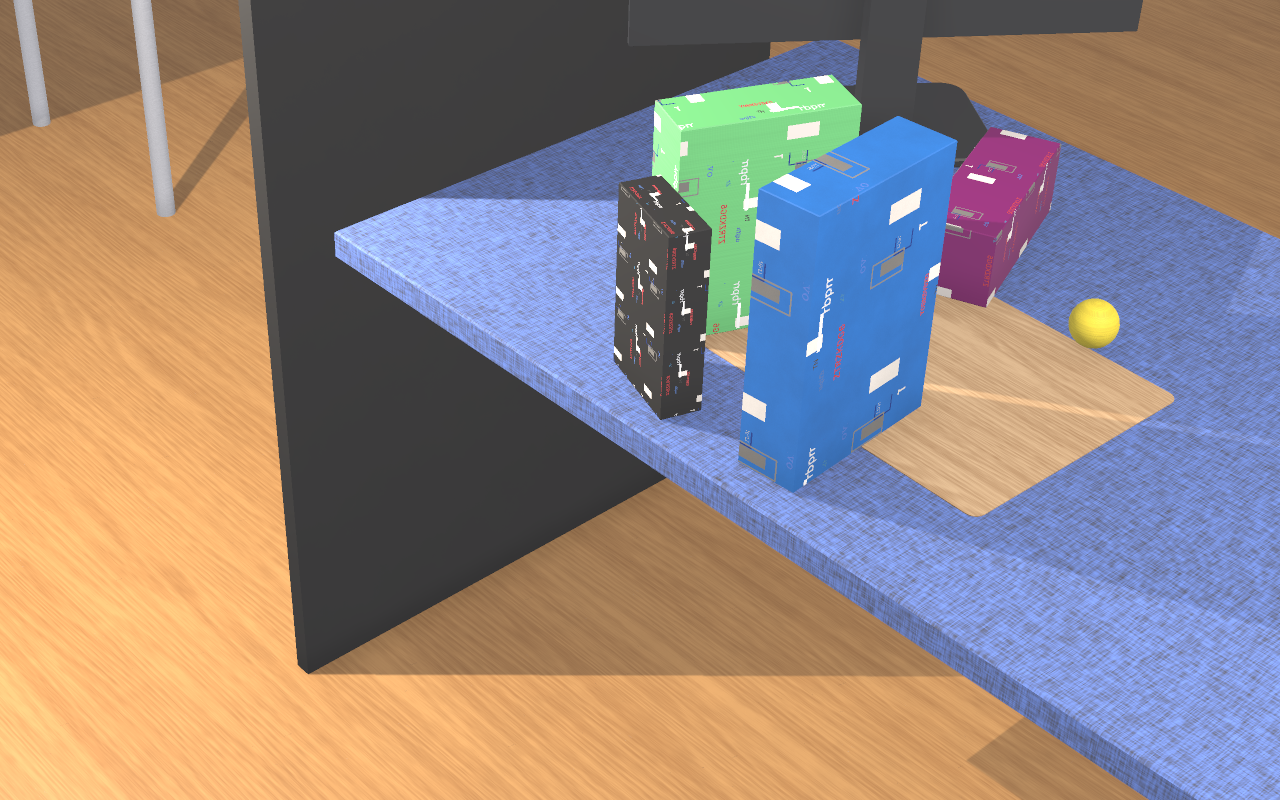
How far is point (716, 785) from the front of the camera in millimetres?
2117

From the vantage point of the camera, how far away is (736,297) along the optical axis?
170.0 centimetres

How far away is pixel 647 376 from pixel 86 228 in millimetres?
1648

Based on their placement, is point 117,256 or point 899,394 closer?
point 899,394

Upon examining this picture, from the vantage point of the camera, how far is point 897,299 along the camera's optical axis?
1529mm

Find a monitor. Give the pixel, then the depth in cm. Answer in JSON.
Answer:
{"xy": [881, 42], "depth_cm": 194.3}

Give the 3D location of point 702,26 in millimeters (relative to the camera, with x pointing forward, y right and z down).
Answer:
(1937, 60, -361)

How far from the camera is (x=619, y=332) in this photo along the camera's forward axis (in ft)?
5.41

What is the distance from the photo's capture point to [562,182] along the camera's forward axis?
6.314 feet

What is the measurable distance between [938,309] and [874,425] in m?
0.21

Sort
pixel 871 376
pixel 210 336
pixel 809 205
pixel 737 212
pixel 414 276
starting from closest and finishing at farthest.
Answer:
pixel 809 205 → pixel 871 376 → pixel 737 212 → pixel 414 276 → pixel 210 336

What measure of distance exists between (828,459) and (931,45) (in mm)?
2225

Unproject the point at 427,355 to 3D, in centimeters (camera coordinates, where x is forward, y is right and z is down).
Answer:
(213.8, -22.7, -4.8)

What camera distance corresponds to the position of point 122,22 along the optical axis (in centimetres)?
360.5

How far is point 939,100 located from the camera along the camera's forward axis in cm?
207.2

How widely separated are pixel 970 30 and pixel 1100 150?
1.41m

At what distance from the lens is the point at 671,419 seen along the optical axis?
161.1cm

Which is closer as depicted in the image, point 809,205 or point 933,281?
point 809,205
